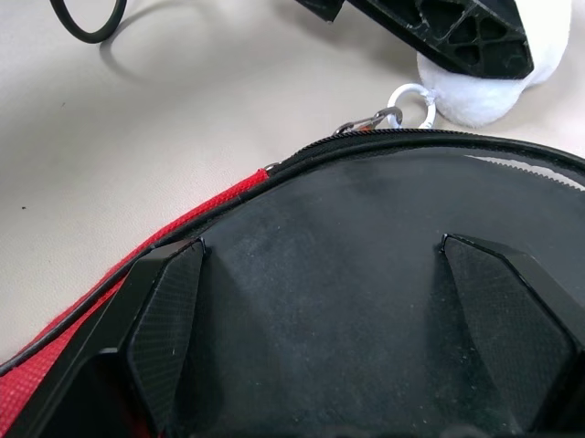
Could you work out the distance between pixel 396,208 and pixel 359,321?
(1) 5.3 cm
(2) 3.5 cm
2
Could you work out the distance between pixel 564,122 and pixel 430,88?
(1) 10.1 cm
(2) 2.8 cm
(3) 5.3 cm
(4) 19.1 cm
3
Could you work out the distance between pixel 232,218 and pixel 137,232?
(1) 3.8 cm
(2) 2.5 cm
1
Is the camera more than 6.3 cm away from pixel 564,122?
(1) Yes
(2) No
1
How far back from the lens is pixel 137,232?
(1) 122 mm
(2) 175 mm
1
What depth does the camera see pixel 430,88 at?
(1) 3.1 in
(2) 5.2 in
2
